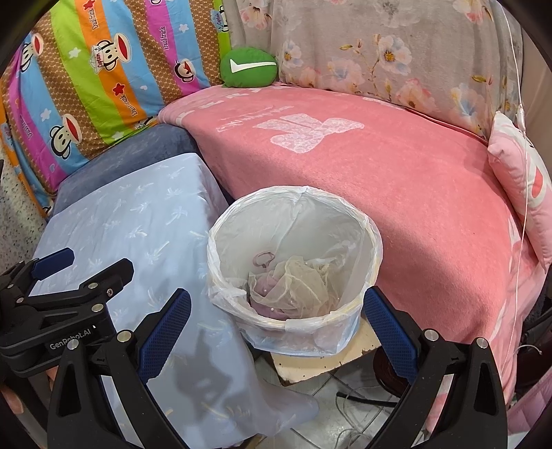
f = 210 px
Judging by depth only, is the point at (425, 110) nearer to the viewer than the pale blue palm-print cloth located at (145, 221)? no
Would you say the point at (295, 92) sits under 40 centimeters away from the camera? no
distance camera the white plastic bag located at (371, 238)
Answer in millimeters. approx. 289 millimeters
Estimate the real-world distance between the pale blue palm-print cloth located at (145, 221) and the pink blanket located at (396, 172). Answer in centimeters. approx. 50.9 centimeters
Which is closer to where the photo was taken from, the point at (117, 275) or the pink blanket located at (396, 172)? the point at (117, 275)
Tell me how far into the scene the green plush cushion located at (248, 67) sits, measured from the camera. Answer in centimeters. approx. 97.0 centimeters
